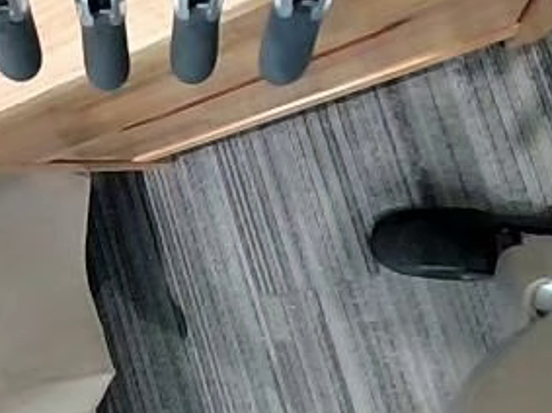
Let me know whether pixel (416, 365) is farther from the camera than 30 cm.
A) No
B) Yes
B
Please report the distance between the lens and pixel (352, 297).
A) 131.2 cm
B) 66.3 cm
B
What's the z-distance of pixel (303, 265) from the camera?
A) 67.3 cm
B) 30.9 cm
A
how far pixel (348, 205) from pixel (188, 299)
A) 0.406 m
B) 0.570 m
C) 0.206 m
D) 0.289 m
C
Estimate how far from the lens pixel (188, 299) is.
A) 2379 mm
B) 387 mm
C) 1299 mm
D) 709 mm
D
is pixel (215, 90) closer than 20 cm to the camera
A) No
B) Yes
A
